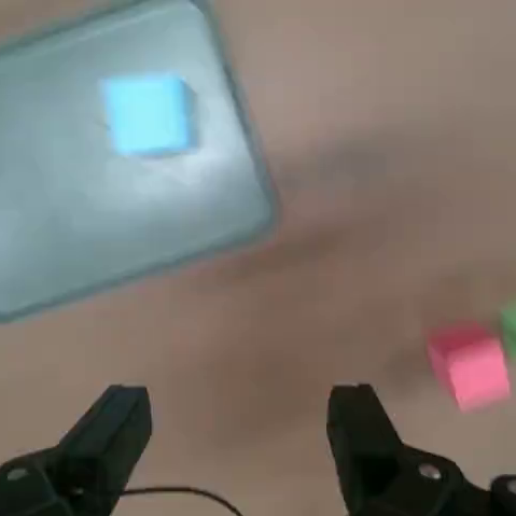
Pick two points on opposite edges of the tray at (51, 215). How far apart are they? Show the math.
Physical size ≈ 25.1 cm
Edge pixels: (38, 33), (122, 282)
Size in pixels = √((122 − 38)² + (282 − 33)²) = 263 px
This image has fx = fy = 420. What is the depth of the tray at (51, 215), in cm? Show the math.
Distance from the camera = focal length × physical size / size in pixels = 420 × 25.1 / 263 = 40.1 cm
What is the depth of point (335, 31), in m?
0.40
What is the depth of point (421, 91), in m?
0.41
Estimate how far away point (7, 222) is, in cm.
43.1
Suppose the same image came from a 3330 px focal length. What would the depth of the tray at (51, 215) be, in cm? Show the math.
Distance from the camera = focal length × physical size / size in pixels = 3330 × 25.1 / 263 = 317.8 cm
